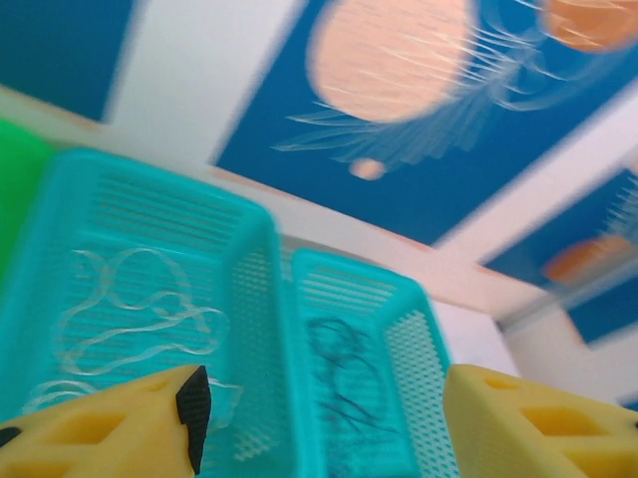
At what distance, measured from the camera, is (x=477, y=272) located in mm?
781

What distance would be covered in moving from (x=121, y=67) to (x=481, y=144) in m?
0.443

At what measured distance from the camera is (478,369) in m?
0.085

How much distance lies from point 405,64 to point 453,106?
90 mm

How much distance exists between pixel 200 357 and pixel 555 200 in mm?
594

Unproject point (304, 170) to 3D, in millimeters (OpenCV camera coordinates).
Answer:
(-20, -90, 522)

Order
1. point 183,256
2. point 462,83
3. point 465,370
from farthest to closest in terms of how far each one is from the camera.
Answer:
1. point 183,256
2. point 462,83
3. point 465,370

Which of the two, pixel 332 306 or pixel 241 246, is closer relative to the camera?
pixel 241 246

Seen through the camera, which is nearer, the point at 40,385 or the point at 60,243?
the point at 40,385

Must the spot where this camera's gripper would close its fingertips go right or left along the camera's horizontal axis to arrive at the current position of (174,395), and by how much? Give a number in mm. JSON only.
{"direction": "left", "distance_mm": 30}

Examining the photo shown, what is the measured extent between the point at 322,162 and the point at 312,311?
227mm

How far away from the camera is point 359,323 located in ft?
2.123

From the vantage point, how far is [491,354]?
0.833 m

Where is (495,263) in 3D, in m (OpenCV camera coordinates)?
(0.345, 0.049, 0.764)

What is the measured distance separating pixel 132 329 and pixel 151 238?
4.96 inches

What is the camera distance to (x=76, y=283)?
431 millimetres

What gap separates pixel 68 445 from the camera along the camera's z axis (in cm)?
6.0

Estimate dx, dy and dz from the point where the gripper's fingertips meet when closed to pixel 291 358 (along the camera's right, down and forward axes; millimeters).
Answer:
(-31, 93, 321)

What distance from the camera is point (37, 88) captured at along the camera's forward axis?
391 mm

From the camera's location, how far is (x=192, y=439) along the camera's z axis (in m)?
0.085

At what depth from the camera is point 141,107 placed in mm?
422

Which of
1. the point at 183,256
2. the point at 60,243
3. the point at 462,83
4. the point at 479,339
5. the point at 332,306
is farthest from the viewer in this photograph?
the point at 479,339

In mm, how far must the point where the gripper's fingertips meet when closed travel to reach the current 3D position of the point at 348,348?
529

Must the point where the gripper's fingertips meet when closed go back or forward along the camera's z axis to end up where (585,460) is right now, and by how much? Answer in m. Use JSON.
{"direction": "back", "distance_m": 0.035}

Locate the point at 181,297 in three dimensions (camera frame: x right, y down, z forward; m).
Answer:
(-0.174, 0.075, 0.495)

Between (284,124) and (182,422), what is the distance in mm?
421
